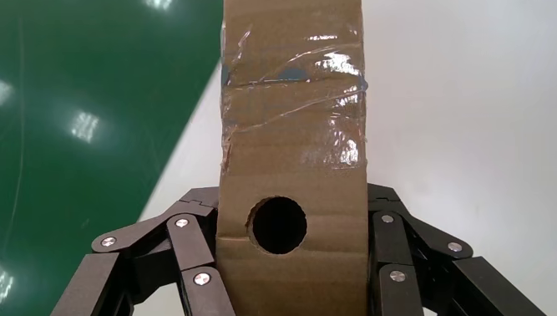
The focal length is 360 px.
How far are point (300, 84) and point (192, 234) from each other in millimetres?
61

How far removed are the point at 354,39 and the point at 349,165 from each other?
0.043 metres

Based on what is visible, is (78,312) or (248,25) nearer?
(78,312)

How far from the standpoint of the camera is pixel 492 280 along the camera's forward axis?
0.304 feet

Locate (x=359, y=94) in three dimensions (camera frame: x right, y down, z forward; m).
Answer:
(0.027, -0.021, 0.121)

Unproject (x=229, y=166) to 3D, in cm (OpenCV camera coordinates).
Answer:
(-1.7, 0.3, 12.3)

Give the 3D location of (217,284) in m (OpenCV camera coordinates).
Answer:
(-0.015, 0.032, 0.090)

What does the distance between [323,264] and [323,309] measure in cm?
1.4

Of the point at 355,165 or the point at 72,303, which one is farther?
the point at 355,165

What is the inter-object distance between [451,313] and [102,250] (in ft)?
0.337

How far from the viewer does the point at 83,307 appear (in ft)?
0.275

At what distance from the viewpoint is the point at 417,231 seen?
0.381 ft

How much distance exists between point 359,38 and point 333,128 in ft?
0.105

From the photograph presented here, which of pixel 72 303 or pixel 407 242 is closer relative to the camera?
pixel 72 303

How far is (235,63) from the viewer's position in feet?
0.419

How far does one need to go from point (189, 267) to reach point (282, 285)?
3.3 centimetres

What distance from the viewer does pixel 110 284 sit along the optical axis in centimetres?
9.5

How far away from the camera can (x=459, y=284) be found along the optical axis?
9.7 cm

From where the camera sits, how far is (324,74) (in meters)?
0.123

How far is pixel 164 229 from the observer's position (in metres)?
0.123

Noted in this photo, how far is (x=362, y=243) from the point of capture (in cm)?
11.3
